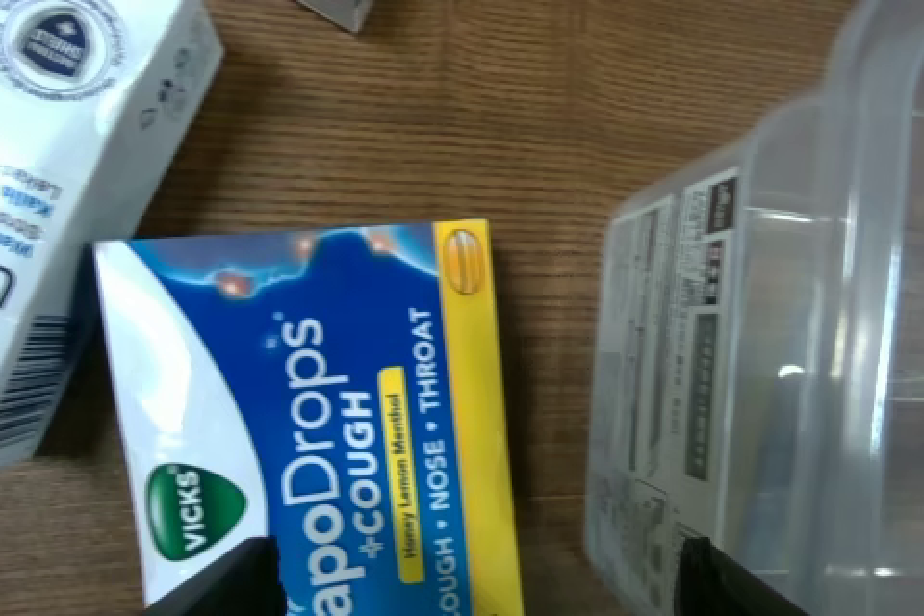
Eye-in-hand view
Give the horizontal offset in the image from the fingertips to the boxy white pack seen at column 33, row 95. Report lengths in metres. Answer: Left: 0.08 metres
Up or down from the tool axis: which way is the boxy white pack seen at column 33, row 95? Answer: Up
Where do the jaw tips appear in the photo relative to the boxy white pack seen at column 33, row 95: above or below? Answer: Below
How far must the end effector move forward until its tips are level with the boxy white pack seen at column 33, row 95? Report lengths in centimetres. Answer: 5 centimetres
